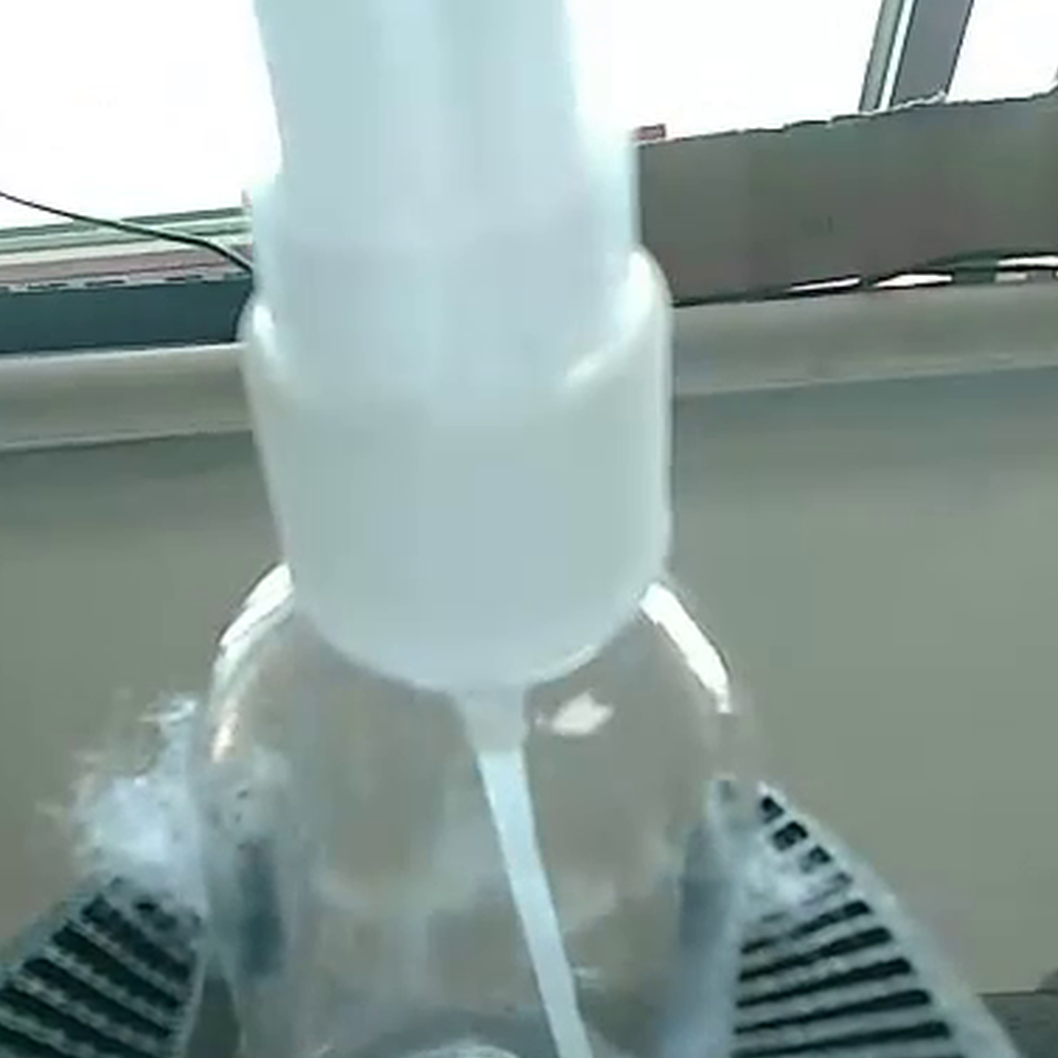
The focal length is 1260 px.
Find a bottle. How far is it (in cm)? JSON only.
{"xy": [472, 784], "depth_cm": 10.0}
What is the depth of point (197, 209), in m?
0.849
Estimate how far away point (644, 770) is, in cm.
10.2
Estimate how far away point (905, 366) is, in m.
0.419
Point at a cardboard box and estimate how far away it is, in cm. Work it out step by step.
Position in the image: (871, 195)
Endpoints: (894, 111), (914, 267)
Size in pixels = sqrt((914 - 894)^2 + (267 - 111)^2) = 157 px
Actual size ≈ 4.8 cm
Depth = focal length * actual size / size in pixels = 1260 * 4.8 / 157 = 38.5 cm
